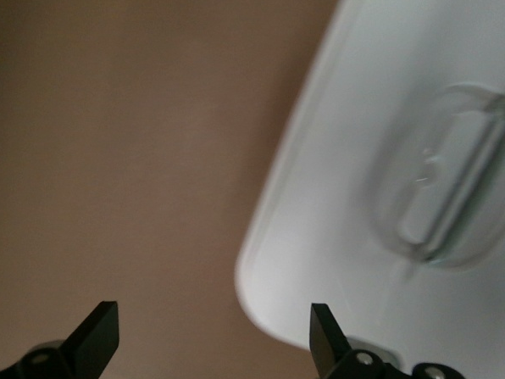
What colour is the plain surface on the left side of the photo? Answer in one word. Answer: Brown
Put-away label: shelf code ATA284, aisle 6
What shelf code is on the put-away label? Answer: ATA284
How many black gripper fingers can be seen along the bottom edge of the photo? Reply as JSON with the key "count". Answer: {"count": 2}
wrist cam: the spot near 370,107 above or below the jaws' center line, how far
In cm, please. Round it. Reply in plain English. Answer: I'd say 11 cm up.
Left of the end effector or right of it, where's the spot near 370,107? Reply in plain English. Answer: That's right.
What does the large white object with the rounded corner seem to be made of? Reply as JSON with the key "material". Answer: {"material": "plastic"}
